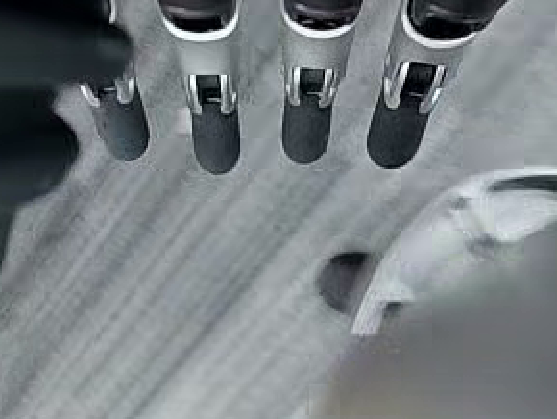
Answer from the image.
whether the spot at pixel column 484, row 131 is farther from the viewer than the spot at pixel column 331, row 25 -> yep
